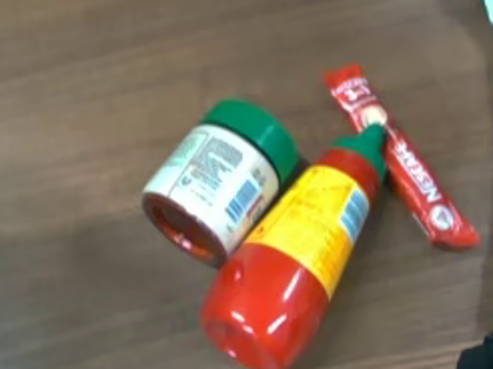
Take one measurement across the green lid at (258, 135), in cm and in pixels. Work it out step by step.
Actual size: about 6.1 cm
Edges: (219, 104), (295, 164)
Apparent size = sqrt((295 - 219)^2 + (164 - 104)^2) = 97 px
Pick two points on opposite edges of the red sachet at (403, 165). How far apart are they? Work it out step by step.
Actual size: about 15.0 cm
Edges: (336, 70), (461, 247)
Apparent size = sqrt((461 - 336)^2 + (247 - 70)^2) = 217 px
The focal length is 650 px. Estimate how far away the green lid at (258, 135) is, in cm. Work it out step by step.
Depth = focal length * actual size / apparent size = 650 * 6.1 / 97 = 40.9 cm
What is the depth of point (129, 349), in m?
0.39
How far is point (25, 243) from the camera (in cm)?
43.0
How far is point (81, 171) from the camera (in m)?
0.46
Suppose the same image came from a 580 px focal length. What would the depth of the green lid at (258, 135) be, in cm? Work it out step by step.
Depth = focal length * actual size / apparent size = 580 * 6.1 / 97 = 36.5 cm
